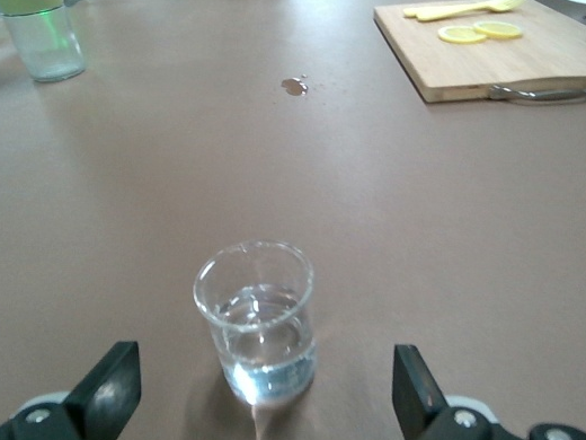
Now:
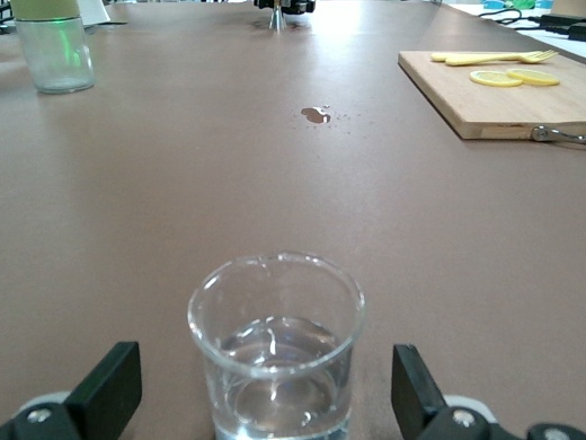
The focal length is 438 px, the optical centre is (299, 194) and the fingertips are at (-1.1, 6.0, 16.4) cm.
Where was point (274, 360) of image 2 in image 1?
[258, 315]
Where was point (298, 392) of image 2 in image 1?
[279, 335]
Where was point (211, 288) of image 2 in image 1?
[208, 270]
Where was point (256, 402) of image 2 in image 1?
[250, 345]
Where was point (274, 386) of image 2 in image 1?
[261, 333]
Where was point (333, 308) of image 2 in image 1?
[293, 275]
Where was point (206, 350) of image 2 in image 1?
[207, 316]
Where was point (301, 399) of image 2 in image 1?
[282, 339]
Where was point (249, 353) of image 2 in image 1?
[241, 311]
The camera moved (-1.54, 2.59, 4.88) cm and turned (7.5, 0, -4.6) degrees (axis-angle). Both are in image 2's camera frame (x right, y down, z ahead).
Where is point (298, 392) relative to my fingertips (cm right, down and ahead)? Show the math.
Same point in image 1: (279, 335)
Lens distortion: small
Corrected for the turn = (279, 335) rotated by (-7.5, 0, 4.6) degrees = (264, 399)
Parallax in x = 264 - 298 = -34 px
Pixels from centre = 264 - 299 = -35 px
Depth = (focal length * move right - pixels from centre * move ahead) / parallax = (438 * (-1.54) - (-35) * 4.88) / (-34) = (-674.52 - (-170.8)) / (-34) = -503.72 / (-34) = 14.8 cm
Right of the camera = (x - centre x) * depth / focal length = (298 - 299) * 14.8 / 438 = 0.0 cm
Down from the camera = (y - centre y) * depth / focal length = (392 - 194) * 14.8 / 438 = 6.7 cm
From the fingertips = (right, down, depth) - fingertips = (0.0, 6.7, 14.8) - (-1.1, 6.0, 16.4) = (1.1, 0.7, -1.6) cm
Would closing now pinch that exact spot? yes
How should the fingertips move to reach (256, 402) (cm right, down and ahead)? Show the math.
Same point in image 1: (250, 345)
Lens distortion: small
Corrected for the turn = (250, 345) rotated by (-7.5, 0, 4.6) degrees = (232, 408)
Parallax in x = 232 - 256 = -24 px
Pixels from centre = 232 - 299 = -67 px
Depth = (focal length * move right - pixels from centre * move ahead) / parallax = (438 * (-1.54) - (-67) * 4.88) / (-24) = (-674.52 - (-326.96)) / (-24) = -347.56 / (-24) = 14.5 cm
Right of the camera = (x - centre x) * depth / focal length = (256 - 299) * 14.5 / 438 = -1.4 cm
Down from the camera = (y - centre y) * depth / focal length = (402 - 194) * 14.5 / 438 = 6.9 cm
From the fingertips = (right, down, depth) - fingertips = (-1.4, 6.9, 14.5) - (-1.1, 6.0, 16.4) = (-0.3, 0.9, -1.9) cm
Would closing now pinch that exact spot? yes
